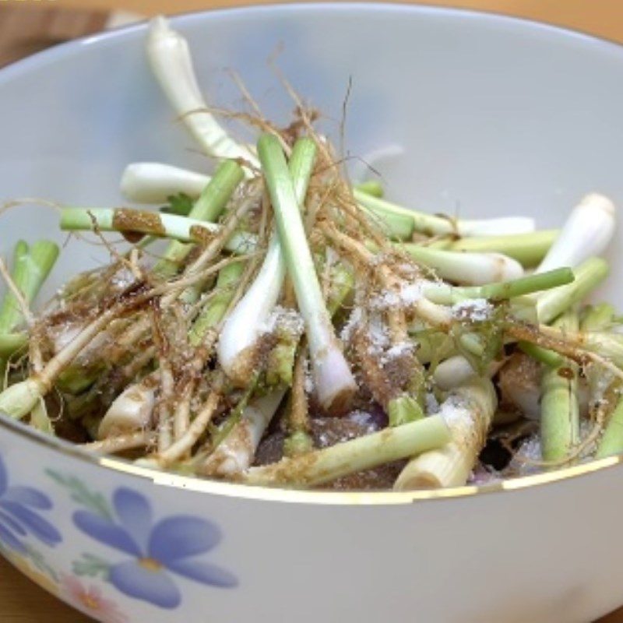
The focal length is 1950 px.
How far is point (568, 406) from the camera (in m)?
0.488
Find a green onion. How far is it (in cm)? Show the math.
Location: (307, 283)
Edge pixels: (265, 134), (342, 410)
Span in pixels = sqrt((342 - 265)**2 + (410 - 134)**2) = 287 px
Physical span ~ 7.0 cm
Depth = focal length * physical span / span in pixels = 1950 * 7.0 / 287 = 47.6 cm
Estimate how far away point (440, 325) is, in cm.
47.8
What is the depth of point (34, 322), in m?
0.501
